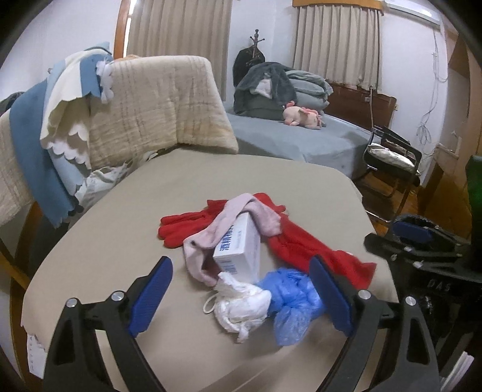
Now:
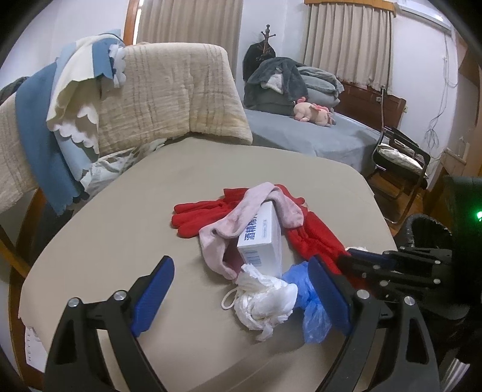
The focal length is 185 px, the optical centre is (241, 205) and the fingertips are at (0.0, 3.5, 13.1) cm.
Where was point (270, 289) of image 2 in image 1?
[245, 295]
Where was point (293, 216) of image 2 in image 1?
[272, 224]
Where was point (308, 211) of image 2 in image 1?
[288, 219]
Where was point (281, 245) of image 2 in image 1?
[259, 253]
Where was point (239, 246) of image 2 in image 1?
[215, 256]
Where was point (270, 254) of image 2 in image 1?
[244, 263]
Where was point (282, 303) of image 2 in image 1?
[256, 308]
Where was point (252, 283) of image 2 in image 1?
[229, 289]
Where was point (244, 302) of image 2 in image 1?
[222, 307]
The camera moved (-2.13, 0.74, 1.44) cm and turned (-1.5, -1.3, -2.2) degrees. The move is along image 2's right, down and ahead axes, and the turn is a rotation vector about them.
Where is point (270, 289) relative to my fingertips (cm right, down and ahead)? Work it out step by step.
Same point in image 1: (245, 295)
Lens distortion: too large to triangulate
Estimated depth ≈ 14.5 cm
Right of the camera ≈ 2.5 cm
Down from the camera ≈ 7.2 cm
From the fingertips = (right, down, depth) - fingertips = (2.5, 7.2, 14.5) - (0.0, 3.5, 13.1) = (2.5, 3.7, 1.4) cm
If I closed now, would that point be between the fingertips? no
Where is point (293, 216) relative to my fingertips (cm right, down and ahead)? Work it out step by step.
Same point in image 1: (272, 224)
Lens distortion: too large to triangulate
Estimated depth ≈ 23.9 cm
Right of the camera ≈ 6.9 cm
Down from the camera ≈ 1.4 cm
From the fingertips = (right, down, depth) - fingertips = (6.9, 1.4, 23.9) - (0.0, 3.5, 13.1) = (6.9, -2.1, 10.8) cm
If I closed now, would that point be between the fingertips? no
